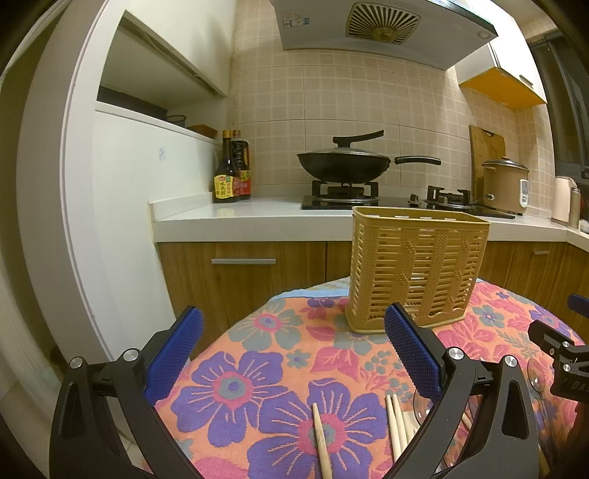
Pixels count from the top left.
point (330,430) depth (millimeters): 135
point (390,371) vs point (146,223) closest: point (390,371)
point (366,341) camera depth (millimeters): 242
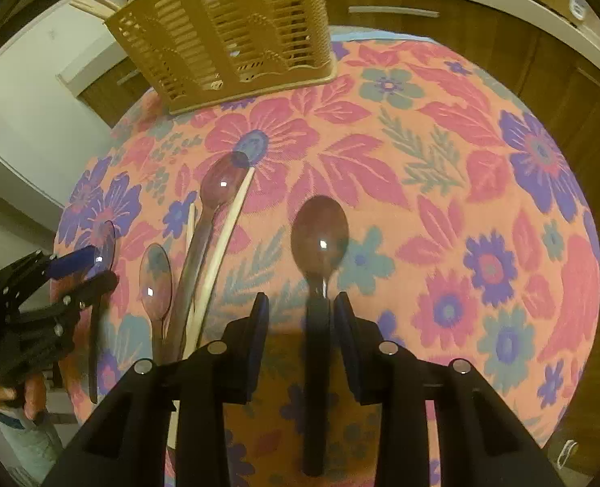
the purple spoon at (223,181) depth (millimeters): 171
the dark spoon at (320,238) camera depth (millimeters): 134
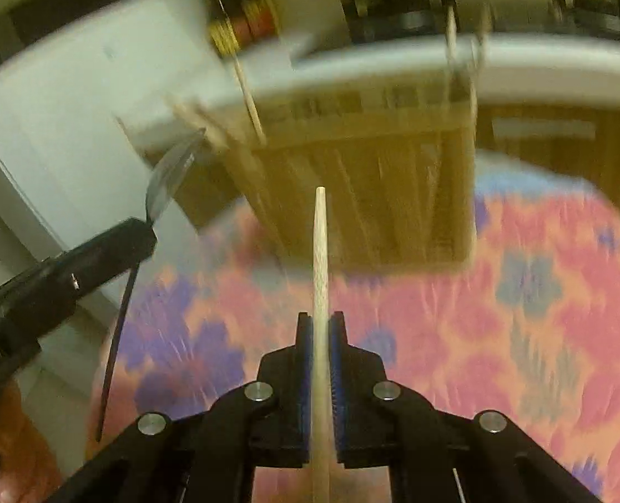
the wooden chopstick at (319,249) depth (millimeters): 149
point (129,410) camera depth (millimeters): 278
